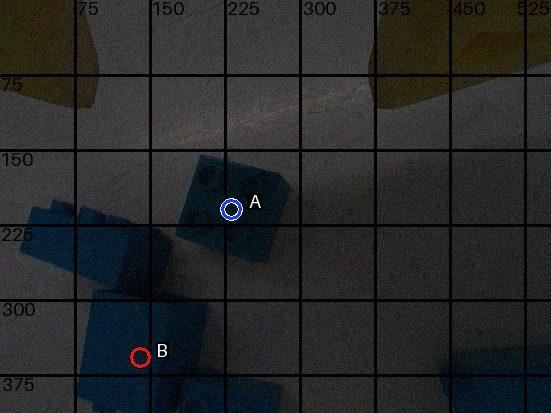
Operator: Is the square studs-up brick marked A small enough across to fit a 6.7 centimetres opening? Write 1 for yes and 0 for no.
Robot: 1
